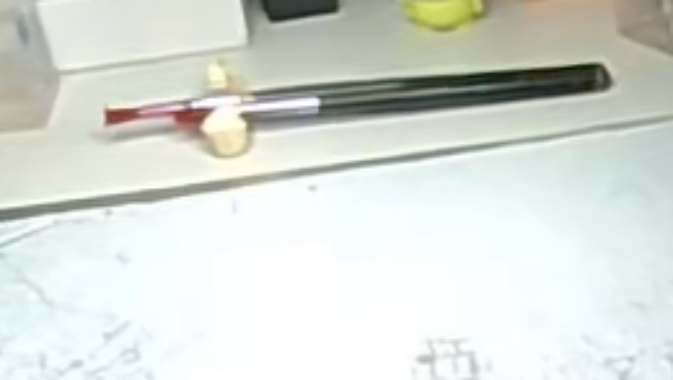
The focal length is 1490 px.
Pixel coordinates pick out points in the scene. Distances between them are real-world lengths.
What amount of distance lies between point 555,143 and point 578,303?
87 millimetres

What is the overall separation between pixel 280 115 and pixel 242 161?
2.3cm

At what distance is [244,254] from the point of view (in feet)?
1.712

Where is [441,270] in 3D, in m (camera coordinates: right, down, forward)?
(0.035, 0.027, 0.496)

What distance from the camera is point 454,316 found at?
47.9 centimetres

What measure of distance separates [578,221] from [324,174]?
10.2 centimetres

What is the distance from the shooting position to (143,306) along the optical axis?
510mm

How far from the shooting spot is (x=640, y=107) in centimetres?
55.0

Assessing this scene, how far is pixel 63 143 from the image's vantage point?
602 mm

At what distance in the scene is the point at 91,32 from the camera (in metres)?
0.622

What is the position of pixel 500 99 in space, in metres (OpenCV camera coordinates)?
(0.063, -0.035, 0.569)

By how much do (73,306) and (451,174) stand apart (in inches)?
5.51

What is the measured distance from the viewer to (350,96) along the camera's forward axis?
0.576 metres

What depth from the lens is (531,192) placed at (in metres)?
0.517

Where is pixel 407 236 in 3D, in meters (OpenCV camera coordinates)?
(0.025, 0.016, 0.513)

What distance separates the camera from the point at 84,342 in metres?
0.503

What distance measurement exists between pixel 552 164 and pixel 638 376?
108 mm

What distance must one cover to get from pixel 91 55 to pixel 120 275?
5.28 inches
